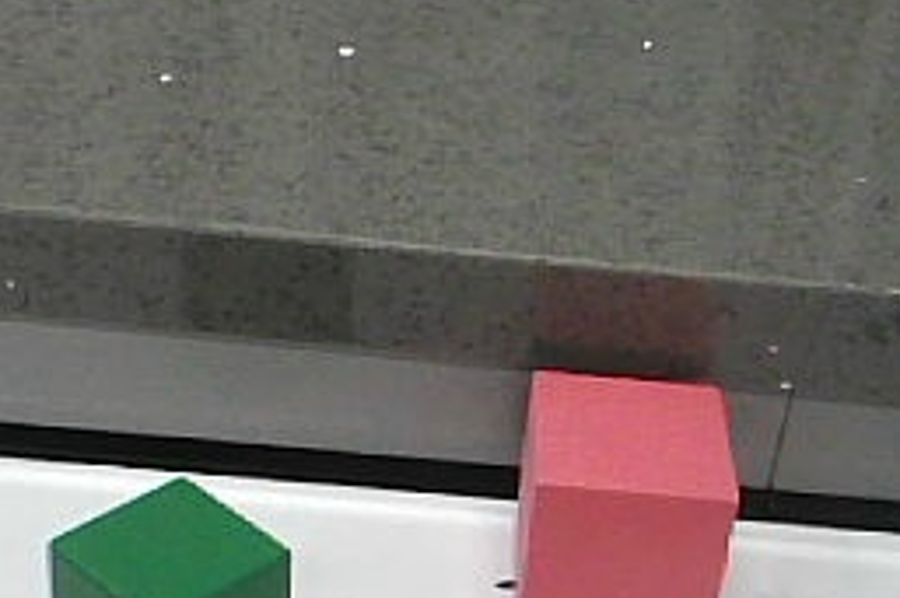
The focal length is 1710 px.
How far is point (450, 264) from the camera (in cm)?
53.4
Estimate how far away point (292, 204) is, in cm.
54.8
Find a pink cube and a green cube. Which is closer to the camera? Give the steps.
Pink cube: at (628, 456), depth ≈ 50.2 cm
Green cube: at (169, 589), depth ≈ 45.4 cm
Compare the depths: 45.4 < 50.2
Closer to the camera: green cube
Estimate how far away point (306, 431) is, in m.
0.576
